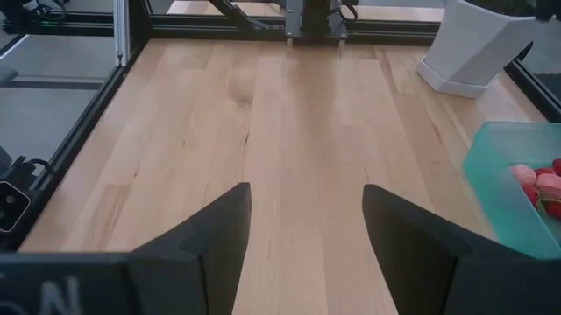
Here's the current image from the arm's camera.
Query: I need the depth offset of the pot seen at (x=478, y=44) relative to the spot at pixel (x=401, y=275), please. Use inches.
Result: Roughly 13.3 inches.
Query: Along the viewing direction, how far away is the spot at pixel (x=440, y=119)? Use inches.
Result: The depth is 17.8 inches.
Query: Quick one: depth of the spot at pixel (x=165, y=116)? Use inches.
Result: 17.4 inches or so.
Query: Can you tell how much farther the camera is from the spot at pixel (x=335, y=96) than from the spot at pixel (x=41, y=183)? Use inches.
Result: The spot at pixel (x=335, y=96) sits 5.3 inches further back.
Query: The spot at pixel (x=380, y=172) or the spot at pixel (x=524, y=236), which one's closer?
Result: I'd say the spot at pixel (x=524, y=236).
